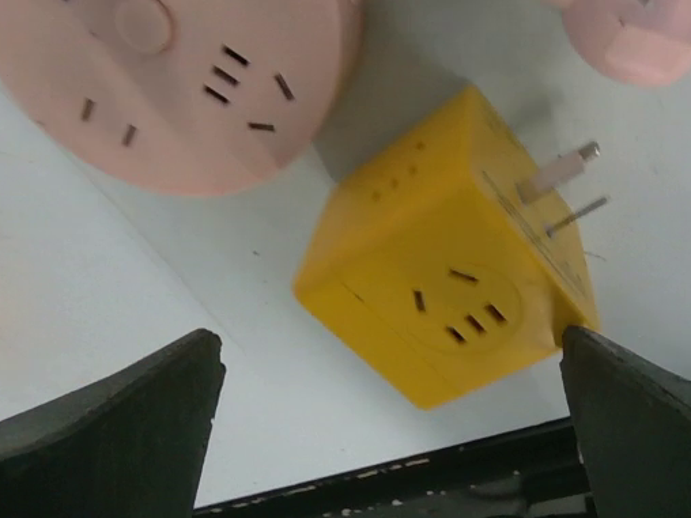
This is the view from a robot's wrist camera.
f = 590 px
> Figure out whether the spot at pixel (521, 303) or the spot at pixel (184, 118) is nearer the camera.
The spot at pixel (521, 303), by the look of it.
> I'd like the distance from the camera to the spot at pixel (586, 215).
The depth is 19.1 centimetres.
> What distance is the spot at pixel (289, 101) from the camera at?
Its depth is about 15.9 centimetres.
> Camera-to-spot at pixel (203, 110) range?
The spot at pixel (203, 110) sits about 16.5 centimetres away.
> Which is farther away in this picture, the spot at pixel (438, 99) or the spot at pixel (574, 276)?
The spot at pixel (438, 99) is farther.
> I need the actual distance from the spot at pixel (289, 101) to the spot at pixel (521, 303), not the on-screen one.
Roughly 8.1 centimetres in a straight line.
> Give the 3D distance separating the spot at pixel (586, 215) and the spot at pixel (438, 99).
About 6.4 centimetres, straight-line.
